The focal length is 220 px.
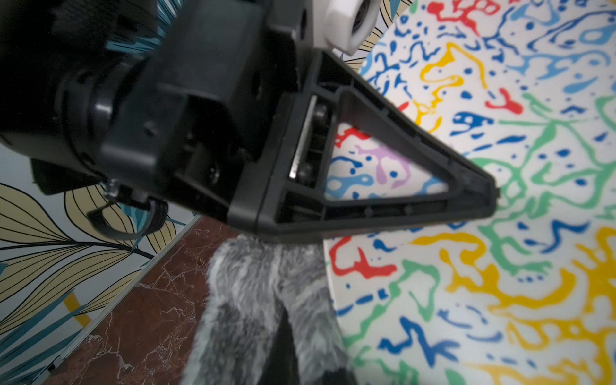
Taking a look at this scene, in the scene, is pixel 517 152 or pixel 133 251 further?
pixel 133 251

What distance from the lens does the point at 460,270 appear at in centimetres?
7.5

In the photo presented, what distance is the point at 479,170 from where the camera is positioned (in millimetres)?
81

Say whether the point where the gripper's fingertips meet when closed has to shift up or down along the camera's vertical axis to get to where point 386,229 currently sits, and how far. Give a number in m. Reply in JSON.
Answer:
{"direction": "up", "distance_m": 0.037}

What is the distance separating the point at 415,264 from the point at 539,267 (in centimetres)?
3.8

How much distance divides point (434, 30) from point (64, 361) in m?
0.609

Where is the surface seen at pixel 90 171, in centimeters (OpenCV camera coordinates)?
(-9.0, -0.7, 9.1)

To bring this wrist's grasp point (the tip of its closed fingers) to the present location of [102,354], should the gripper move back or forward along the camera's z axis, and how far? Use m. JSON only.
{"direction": "forward", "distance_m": 0.252}

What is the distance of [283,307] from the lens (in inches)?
3.33

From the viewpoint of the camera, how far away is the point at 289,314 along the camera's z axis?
0.080m

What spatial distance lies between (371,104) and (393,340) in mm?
77

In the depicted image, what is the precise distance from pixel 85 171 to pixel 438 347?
14.8cm

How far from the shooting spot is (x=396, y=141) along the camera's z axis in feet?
0.289

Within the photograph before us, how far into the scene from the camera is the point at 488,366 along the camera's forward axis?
0.066 metres

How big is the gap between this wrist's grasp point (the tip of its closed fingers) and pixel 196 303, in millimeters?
375

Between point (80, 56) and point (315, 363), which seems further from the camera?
point (80, 56)

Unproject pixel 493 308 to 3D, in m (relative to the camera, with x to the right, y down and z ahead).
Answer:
(0.062, 0.036, 0.070)

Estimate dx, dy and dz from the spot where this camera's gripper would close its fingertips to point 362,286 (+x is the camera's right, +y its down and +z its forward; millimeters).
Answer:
(21, -19, -19)

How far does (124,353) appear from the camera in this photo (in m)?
0.344

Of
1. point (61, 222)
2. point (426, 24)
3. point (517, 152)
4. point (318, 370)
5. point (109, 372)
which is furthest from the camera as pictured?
point (61, 222)

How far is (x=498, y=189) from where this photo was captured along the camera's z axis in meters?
0.081

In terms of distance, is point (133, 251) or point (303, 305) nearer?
point (303, 305)

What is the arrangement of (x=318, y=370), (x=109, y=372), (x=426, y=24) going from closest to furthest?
1. (x=318, y=370)
2. (x=426, y=24)
3. (x=109, y=372)

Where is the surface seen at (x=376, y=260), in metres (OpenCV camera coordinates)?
(0.027, 0.024, 0.079)

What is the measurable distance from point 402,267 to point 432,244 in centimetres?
1.4

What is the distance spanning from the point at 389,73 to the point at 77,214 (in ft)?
1.774

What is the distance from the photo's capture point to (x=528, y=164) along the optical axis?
8.3cm
